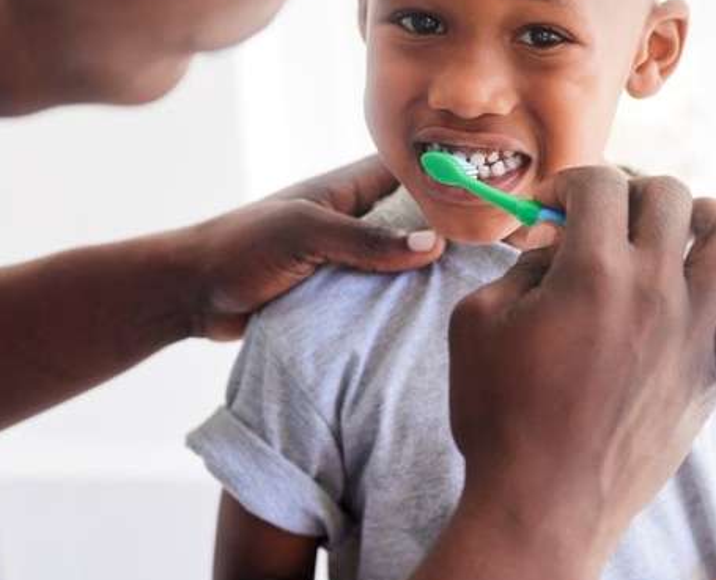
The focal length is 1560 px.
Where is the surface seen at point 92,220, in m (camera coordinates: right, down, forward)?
(-0.26, -0.07, 1.56)

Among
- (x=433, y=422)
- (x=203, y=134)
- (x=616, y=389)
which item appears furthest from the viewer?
(x=203, y=134)

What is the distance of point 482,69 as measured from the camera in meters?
0.87

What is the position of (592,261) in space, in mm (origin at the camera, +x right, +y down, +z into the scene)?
(100, -12, 659)

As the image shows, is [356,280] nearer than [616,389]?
No

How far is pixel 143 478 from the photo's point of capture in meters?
1.56

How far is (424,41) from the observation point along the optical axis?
892 mm

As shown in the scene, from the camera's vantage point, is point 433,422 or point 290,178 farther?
point 290,178

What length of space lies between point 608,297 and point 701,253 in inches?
3.4

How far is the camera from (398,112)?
2.95ft

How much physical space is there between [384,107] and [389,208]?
0.32 feet

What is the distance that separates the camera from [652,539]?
0.92 meters

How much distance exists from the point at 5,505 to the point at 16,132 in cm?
38

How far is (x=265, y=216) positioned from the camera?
3.12ft

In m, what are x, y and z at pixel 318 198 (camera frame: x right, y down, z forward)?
(-0.02, -0.06, 0.99)

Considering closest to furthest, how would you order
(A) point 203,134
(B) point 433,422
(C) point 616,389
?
(C) point 616,389 < (B) point 433,422 < (A) point 203,134

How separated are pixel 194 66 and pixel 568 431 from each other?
0.94m

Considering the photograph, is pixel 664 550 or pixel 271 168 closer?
pixel 664 550

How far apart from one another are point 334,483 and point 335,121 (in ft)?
2.48

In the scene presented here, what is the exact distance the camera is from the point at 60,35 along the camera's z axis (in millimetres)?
579

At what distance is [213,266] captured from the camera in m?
0.96

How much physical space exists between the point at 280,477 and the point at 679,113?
3.01 feet

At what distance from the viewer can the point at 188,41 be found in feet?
1.98
